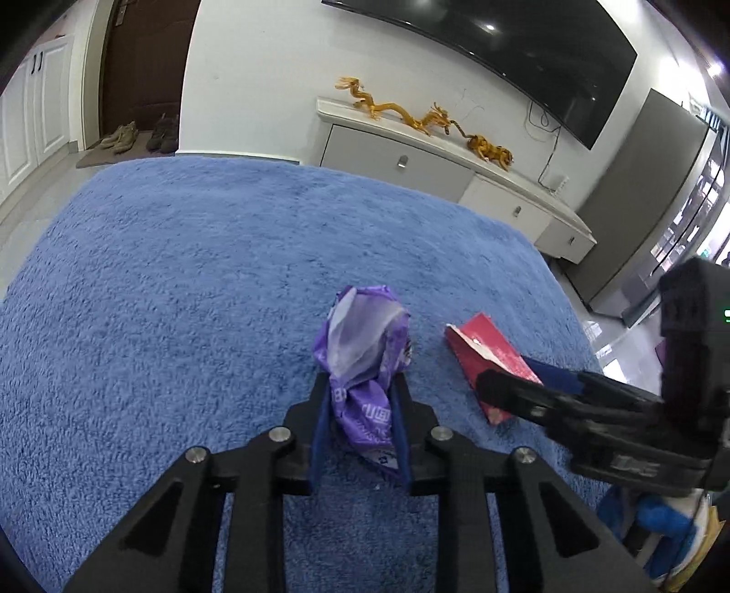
<question>Give the depth of point <298, 523> relative to the camera. I need it in cm. Tell me briefly.</question>
<answer>Estimated at 9.4 centimetres.</answer>
<question>Tell me the distance from the viewpoint to point <433, 232>. I need it in cm. Tell me briefly.</question>
<answer>About 26.8 centimetres from the camera.</answer>
<question>Point <123, 289> or point <548, 223>: which one is nearer the camera? Answer in a sentence.</question>
<answer>Point <123, 289> is nearer.</answer>
<question>What's the distance to point <417, 477> from the camera position (cm)? Tell me briefly.</question>
<answer>Approximately 6.7 centimetres.</answer>
<question>Depth to point <160, 324>, please. I need it in cm. Answer in a sentence.</question>
<answer>That's 12.8 centimetres.</answer>
<question>Work out how far point <221, 147> is from the camera's viewpoint. I need it in cm. Answer in a sentence.</question>
<answer>Point <221, 147> sits about 98.4 centimetres away.</answer>
